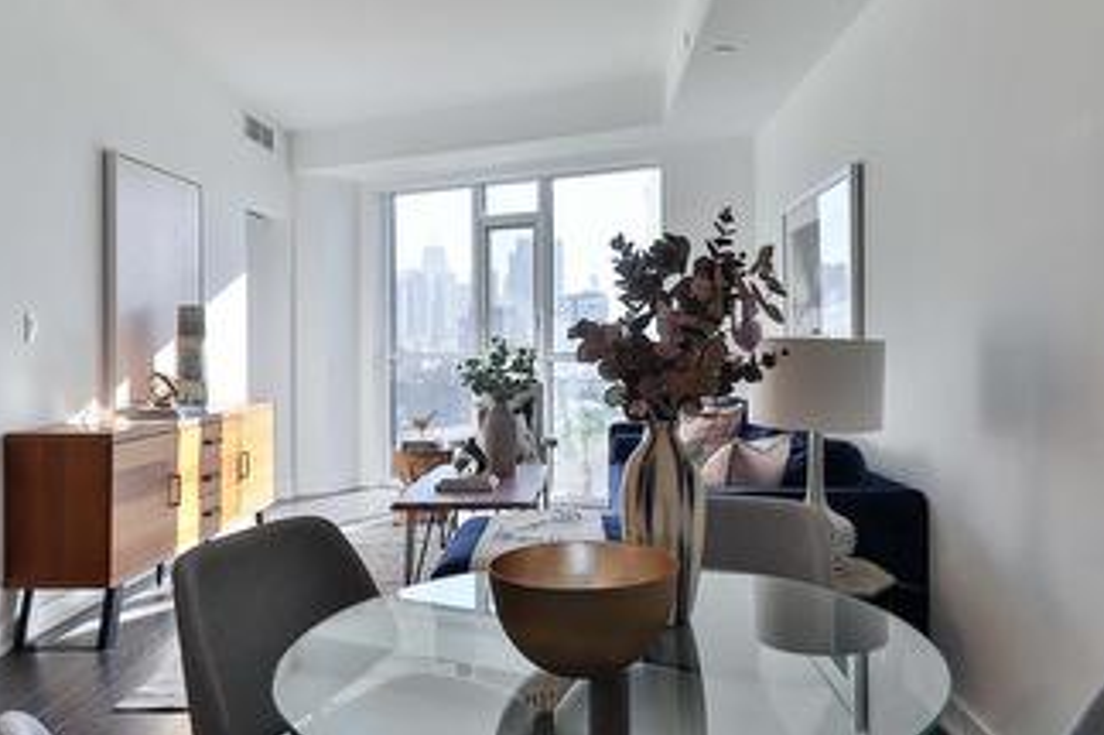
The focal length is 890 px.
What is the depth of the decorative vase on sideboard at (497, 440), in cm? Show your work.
Opposite edges: (496, 398), (502, 481)
Physical size ≈ 41.5 cm
Apparent size = √((502 − 496)² + (481 − 398)²) = 83 px
Distance = focal length × physical size ÷ apparent size = 890 × 41.5 ÷ 83 = 445.0 cm
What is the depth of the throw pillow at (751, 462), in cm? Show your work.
Opposite edges: (704, 462), (788, 462)
Physical size ≈ 34.1 cm
Apparent size = 788 − 704 = 84 px
Distance = focal length × physical size ÷ apparent size = 890 × 34.1 ÷ 84 = 361.3 cm
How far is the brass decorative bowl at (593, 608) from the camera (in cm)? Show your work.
Opposite edges: (490, 597), (676, 597)
Physical size ≈ 27.3 cm
Apparent size = 676 − 490 = 186 px
Distance = focal length × physical size ÷ apparent size = 890 × 27.3 ÷ 186 = 130.6 cm
